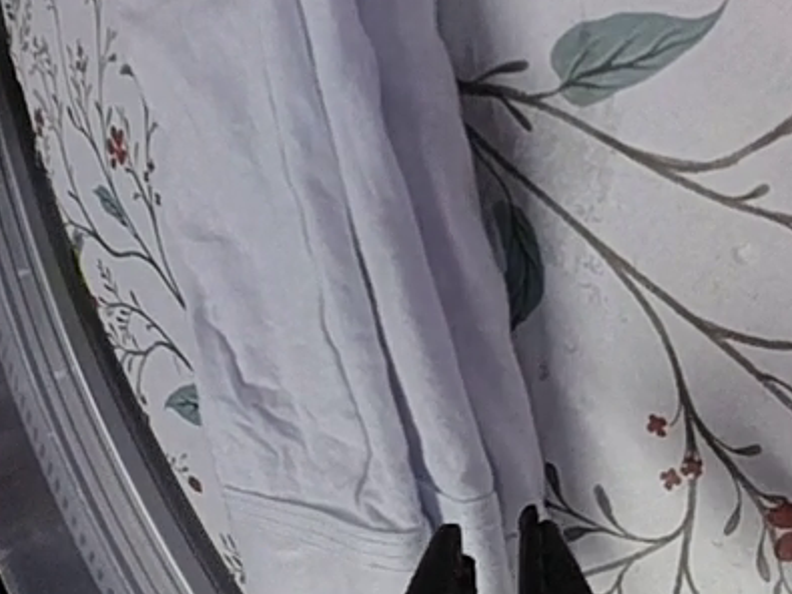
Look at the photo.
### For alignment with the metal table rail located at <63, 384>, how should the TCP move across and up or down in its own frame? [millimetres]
206 left; 113 down

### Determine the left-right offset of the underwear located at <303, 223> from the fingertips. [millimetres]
35 left

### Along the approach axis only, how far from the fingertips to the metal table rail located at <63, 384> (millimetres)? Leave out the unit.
154

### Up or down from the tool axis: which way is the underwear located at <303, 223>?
up

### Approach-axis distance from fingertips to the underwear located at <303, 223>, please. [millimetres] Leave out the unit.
49

